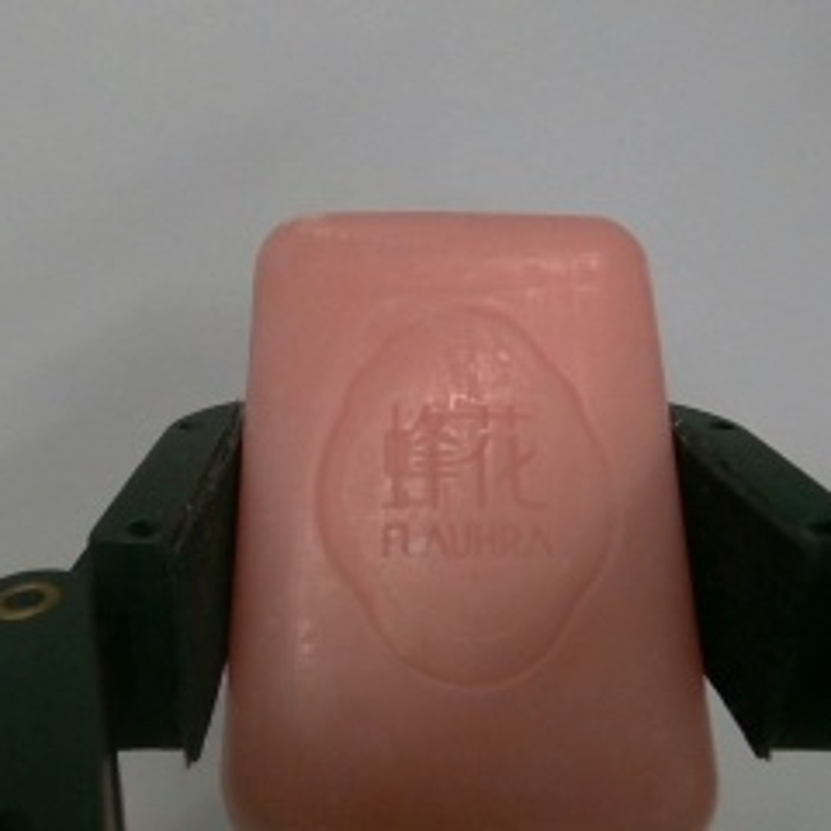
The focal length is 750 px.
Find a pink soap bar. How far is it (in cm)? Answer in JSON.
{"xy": [465, 673], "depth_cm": 7.1}
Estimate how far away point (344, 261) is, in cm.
8.3
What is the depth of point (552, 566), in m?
0.07
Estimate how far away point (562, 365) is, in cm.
8.0
